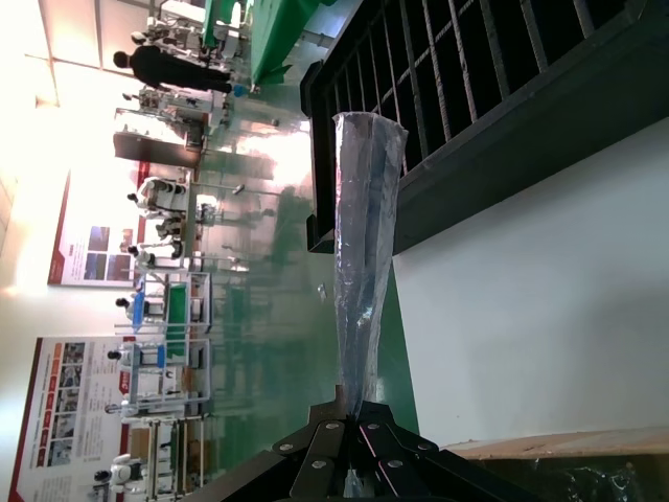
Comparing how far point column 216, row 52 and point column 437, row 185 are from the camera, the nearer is point column 437, row 185.
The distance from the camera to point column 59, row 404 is 5.83m.
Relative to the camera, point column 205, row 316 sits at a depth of 6.21m.
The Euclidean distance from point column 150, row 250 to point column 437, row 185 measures 6.36m.
